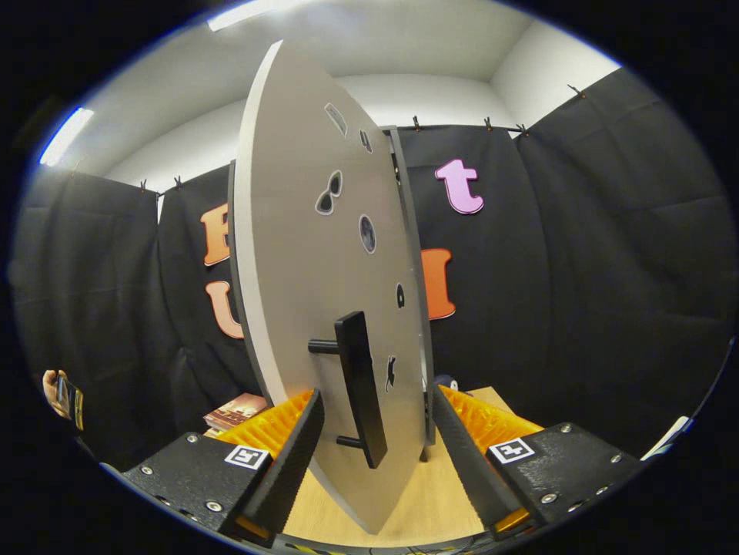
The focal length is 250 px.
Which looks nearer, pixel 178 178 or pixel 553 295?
pixel 553 295

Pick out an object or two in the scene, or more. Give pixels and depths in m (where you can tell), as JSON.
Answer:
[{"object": "straight bar handle", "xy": [358, 385]}, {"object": "shoe cabinet door", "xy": [292, 254]}, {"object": "flat book", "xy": [235, 410], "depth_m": 0.627}]

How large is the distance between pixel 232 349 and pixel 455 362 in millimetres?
953

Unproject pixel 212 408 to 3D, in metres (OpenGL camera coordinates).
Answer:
(-0.739, -0.681, -0.849)

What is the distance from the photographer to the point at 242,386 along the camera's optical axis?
930 millimetres

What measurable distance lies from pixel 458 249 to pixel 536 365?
72.3cm

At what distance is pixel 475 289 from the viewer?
0.942 metres

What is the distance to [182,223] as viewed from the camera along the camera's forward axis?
3.208ft

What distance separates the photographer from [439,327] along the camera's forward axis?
3.138 ft

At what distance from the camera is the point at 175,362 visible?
826 millimetres

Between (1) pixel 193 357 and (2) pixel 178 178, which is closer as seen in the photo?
(1) pixel 193 357

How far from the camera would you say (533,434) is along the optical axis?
0.063 meters

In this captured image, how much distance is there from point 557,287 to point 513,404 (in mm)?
667

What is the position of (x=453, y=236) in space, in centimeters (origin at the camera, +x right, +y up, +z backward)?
(33.2, 18.9, -95.0)

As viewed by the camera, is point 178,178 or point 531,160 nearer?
point 531,160

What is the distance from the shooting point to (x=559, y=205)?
31.89 inches

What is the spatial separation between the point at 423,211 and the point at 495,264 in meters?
0.382

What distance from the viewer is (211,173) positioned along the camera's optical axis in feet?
3.252
